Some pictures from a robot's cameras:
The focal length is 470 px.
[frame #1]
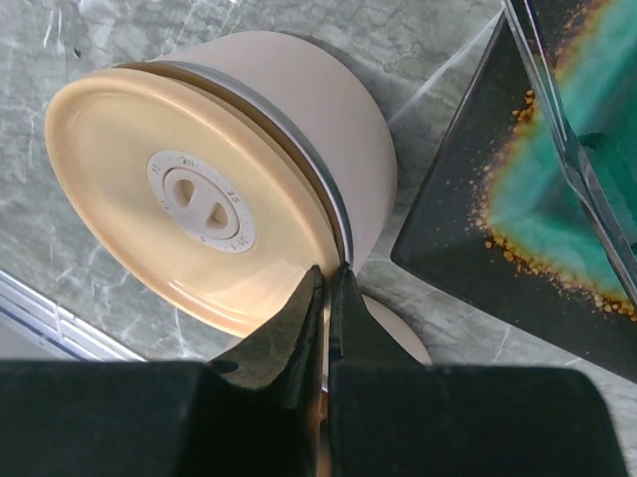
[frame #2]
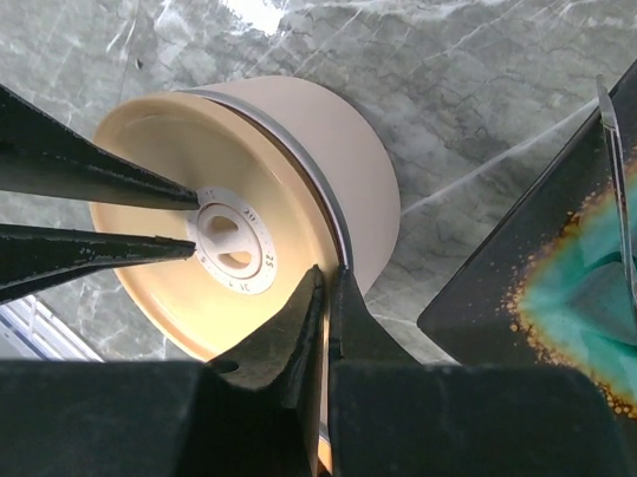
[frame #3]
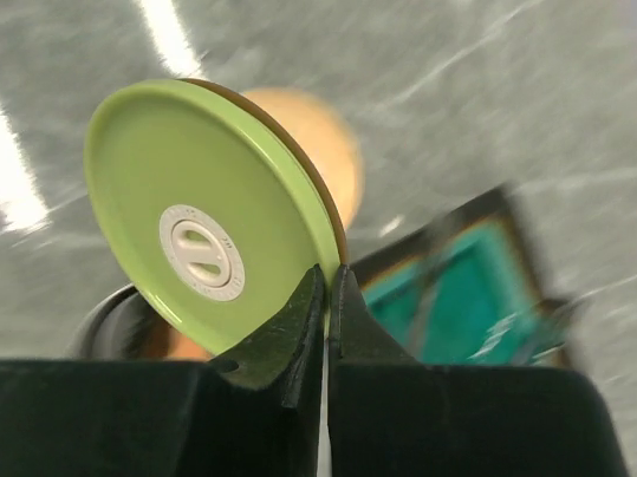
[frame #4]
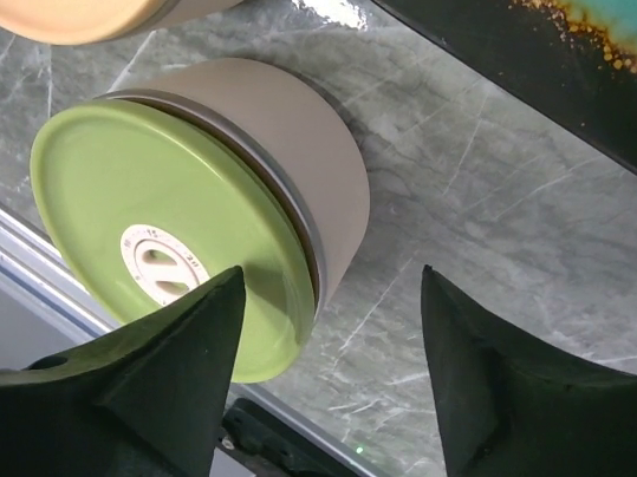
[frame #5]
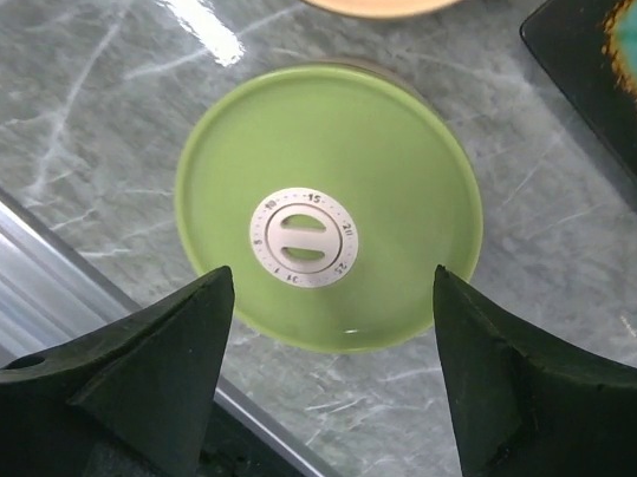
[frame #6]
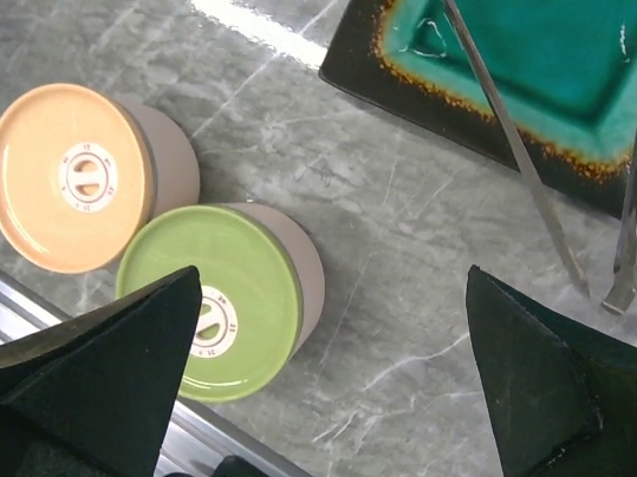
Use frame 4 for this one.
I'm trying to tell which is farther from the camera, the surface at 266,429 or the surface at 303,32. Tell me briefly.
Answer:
The more distant is the surface at 266,429.
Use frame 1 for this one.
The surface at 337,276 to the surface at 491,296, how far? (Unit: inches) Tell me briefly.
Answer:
About 3 inches, straight-line.
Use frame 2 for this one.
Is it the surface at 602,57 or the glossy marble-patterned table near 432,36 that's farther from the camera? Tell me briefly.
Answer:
I think the glossy marble-patterned table near 432,36.
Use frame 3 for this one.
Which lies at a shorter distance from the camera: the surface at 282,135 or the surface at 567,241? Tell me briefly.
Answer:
The surface at 282,135 is closer to the camera.
